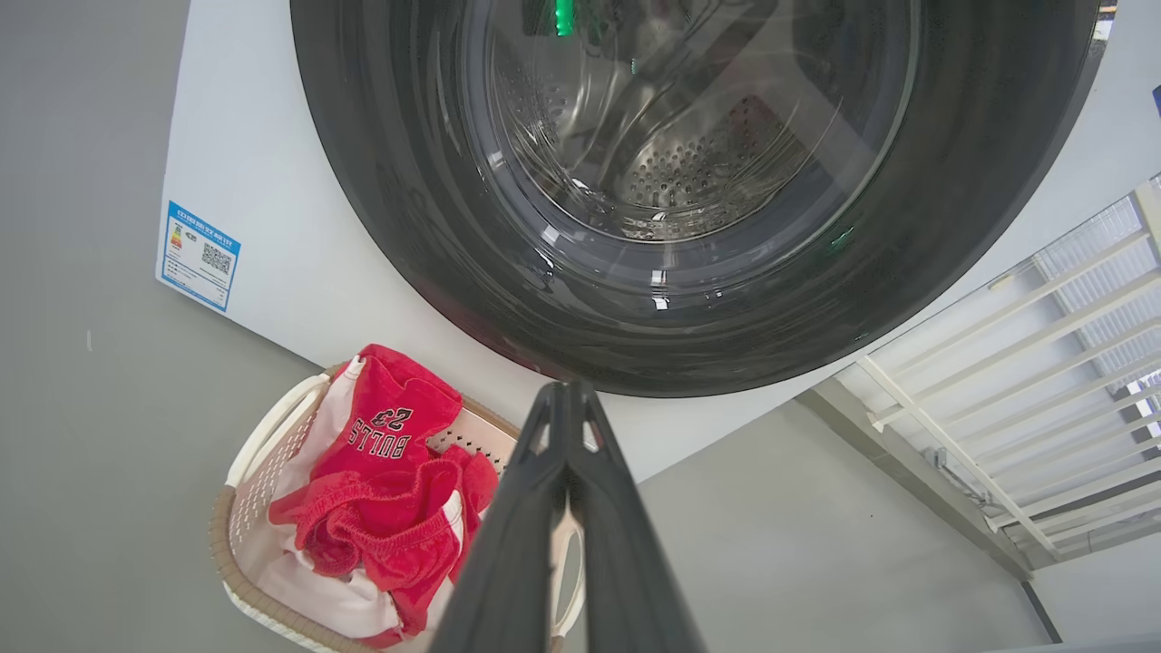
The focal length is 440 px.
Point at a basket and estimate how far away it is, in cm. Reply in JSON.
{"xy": [482, 432], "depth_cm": 48.1}
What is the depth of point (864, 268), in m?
0.354
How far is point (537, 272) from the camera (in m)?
0.407
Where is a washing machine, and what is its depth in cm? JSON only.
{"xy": [388, 151], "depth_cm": 32.6}
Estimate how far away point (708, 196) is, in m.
0.388
